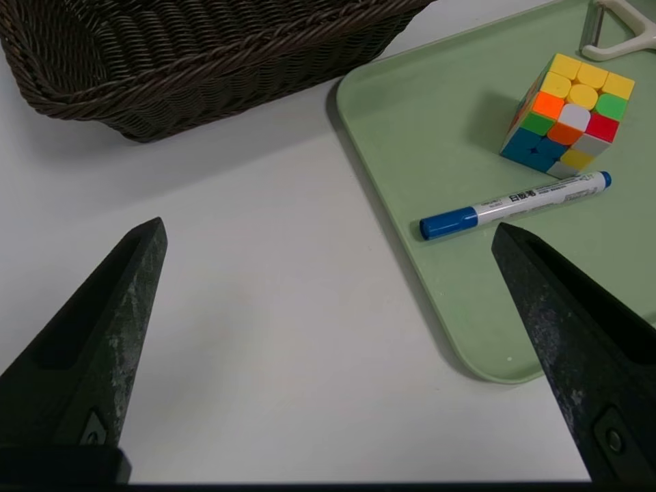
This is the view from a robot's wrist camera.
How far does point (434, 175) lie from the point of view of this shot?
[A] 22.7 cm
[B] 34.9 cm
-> [B] 34.9 cm
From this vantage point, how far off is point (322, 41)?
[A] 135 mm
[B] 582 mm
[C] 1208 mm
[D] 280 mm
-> [D] 280 mm
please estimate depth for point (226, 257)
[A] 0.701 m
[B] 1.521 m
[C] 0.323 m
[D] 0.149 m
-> [C] 0.323 m
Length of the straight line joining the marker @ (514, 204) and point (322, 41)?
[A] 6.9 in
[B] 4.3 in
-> [A] 6.9 in
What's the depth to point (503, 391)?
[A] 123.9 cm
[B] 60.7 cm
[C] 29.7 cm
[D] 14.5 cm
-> [C] 29.7 cm
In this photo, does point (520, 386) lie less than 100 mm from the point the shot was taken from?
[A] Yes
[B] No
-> [B] No
